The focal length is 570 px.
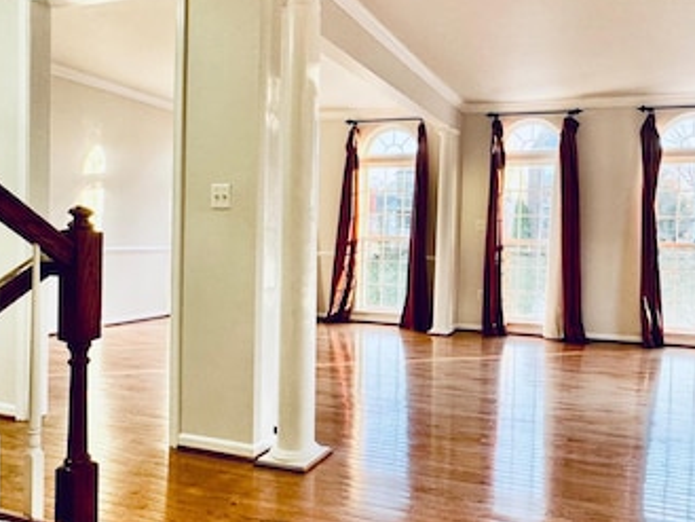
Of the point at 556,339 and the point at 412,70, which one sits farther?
the point at 556,339

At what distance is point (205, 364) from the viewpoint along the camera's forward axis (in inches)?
119

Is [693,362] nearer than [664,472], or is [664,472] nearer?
[664,472]

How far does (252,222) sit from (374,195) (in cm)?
470

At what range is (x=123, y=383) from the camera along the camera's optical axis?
4515 mm

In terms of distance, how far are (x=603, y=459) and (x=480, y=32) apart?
3.19 metres

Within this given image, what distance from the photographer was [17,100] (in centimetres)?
360

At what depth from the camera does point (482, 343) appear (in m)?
5.97

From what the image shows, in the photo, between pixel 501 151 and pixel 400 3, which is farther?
pixel 501 151

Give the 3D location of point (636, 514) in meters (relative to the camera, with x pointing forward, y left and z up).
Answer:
(2.14, -1.18, -1.03)

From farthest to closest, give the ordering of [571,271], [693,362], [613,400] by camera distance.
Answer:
[571,271] > [693,362] > [613,400]

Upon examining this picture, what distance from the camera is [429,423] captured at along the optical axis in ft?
10.9

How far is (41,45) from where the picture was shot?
11.9 ft

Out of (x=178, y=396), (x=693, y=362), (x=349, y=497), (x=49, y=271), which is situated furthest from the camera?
(x=693, y=362)

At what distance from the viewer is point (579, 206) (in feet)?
20.0

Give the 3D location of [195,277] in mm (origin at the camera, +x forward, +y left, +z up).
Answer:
(3035, 728, -84)

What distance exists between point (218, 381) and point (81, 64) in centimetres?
455

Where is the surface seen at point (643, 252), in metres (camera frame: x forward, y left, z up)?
(5.69, -3.23, 0.09)

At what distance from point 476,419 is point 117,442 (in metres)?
1.97

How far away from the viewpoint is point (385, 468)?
271 centimetres

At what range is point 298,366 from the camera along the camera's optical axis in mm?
2788

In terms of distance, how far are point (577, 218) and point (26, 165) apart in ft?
16.5

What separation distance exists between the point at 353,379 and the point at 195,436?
1.64 meters
